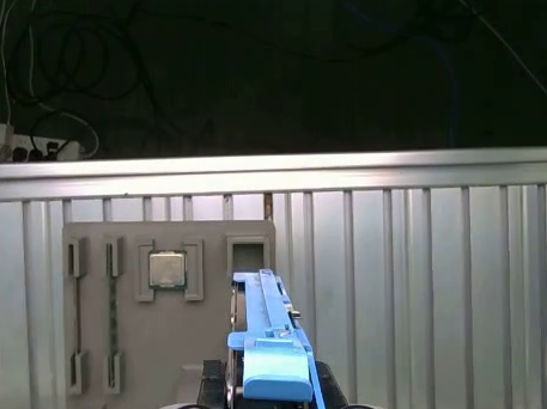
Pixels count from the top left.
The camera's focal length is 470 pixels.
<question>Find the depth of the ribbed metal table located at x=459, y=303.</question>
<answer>0.485 m.</answer>
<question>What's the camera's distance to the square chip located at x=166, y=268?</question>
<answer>0.440 m.</answer>
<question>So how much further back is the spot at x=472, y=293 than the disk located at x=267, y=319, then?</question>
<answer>0.314 m.</answer>
